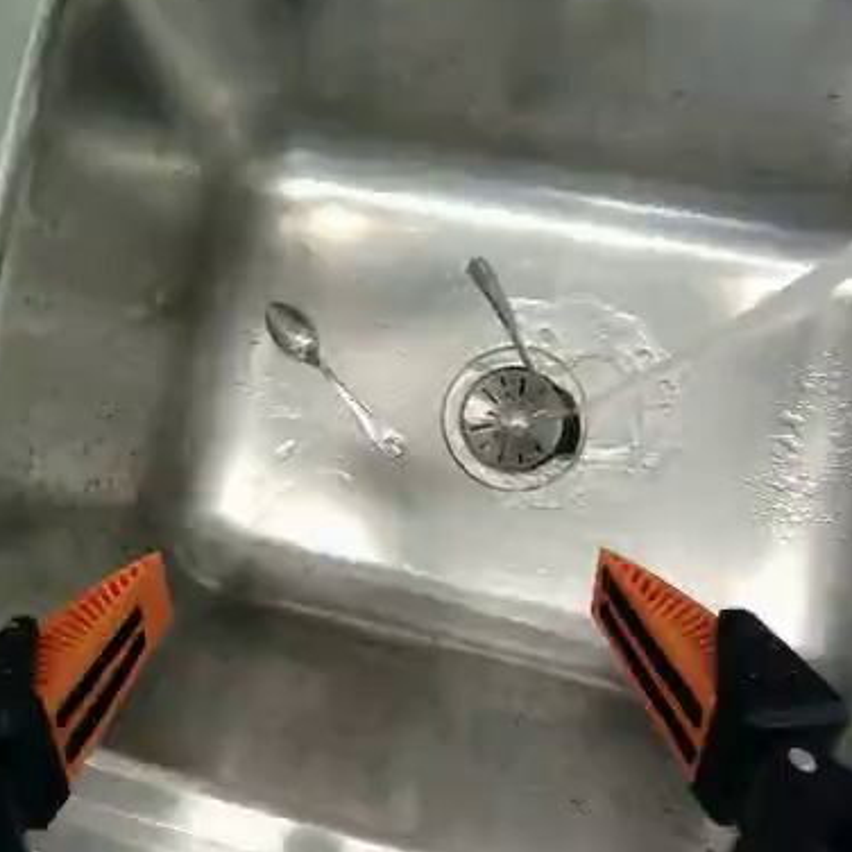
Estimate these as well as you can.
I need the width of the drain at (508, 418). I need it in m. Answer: 0.105 m
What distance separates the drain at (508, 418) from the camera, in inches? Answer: 17.0 in
